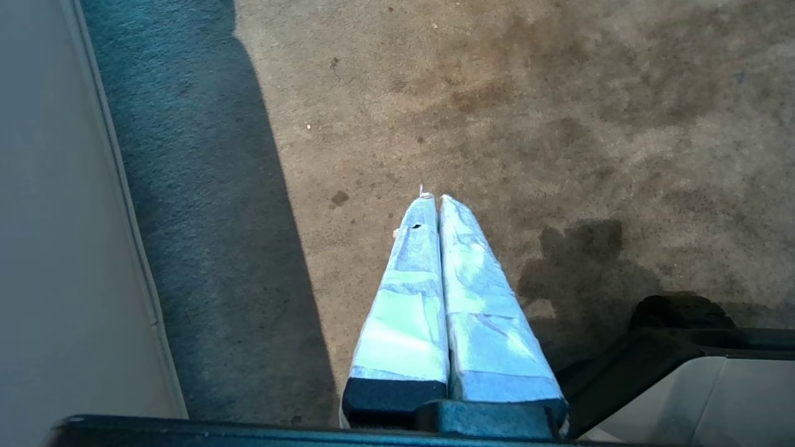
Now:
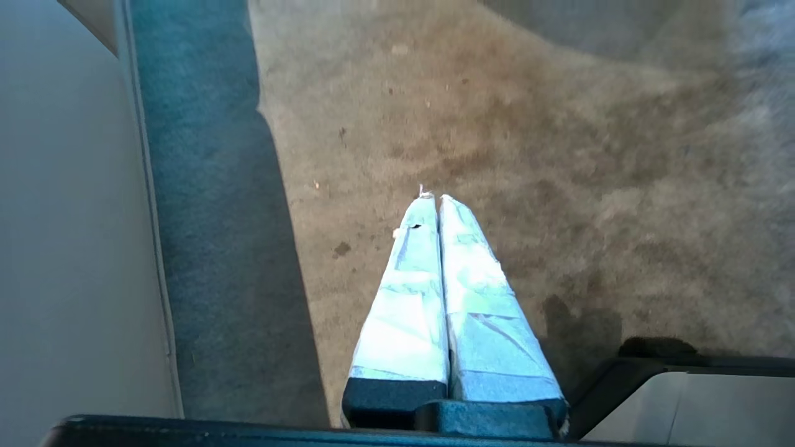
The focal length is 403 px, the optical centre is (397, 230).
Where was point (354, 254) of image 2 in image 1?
[353, 204]
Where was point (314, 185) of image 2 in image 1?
[305, 126]
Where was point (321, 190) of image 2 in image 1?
[313, 132]
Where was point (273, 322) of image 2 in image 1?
[269, 278]
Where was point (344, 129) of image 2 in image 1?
[336, 58]
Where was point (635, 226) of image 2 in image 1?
[669, 171]
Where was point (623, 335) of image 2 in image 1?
[643, 289]
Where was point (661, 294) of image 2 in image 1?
[689, 246]
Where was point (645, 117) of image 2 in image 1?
[694, 38]
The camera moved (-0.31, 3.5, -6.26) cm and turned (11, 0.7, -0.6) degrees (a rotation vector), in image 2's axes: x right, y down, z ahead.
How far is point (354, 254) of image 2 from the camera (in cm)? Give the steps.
Same point in image 1: (353, 204)
Lens distortion: small
Without the rotation = (353, 204) rotated by (-11, -0.7, 0.6) degrees = (348, 281)
Parallax in y = 281 - 254 = 27 px
Pixels from centre = 281 - 230 = 51 px
Depth = (focal length * move down - pixels from centre * move ahead) / parallax = (403 * 3.5 - 51 * (-6.26)) / 27 = (1410.5 - (-319.26)) / 27 = 1729.76 / 27 = 64.1 cm
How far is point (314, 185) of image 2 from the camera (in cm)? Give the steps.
Same point in image 1: (305, 126)
Lens distortion: small
Without the rotation = (305, 126) rotated by (-11, -0.7, 0.6) degrees = (303, 204)
Parallax in y = 204 - 185 = 19 px
Pixels from centre = 204 - 230 = -26 px
Depth = (focal length * move down - pixels from centre * move ahead) / parallax = (403 * 3.5 - (-26) * (-6.26)) / 19 = (1410.5 - 162.76) / 19 = 1247.74 / 19 = 65.7 cm
